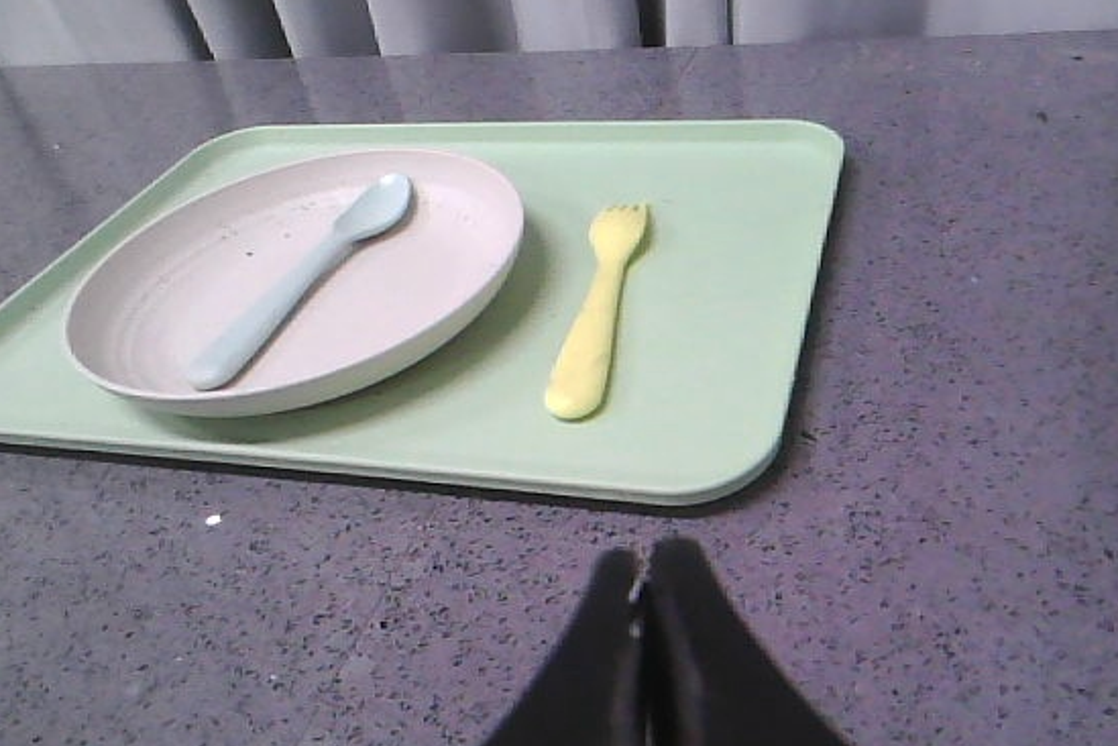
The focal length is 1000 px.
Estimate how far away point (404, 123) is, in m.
0.616
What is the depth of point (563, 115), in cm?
59.1
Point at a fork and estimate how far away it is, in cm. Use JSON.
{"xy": [579, 376], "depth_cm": 38.0}
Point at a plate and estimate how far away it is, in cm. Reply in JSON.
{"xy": [190, 270], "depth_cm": 48.1}
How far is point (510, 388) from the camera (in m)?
0.390
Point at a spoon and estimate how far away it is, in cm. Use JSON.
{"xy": [381, 206], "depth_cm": 49.6}
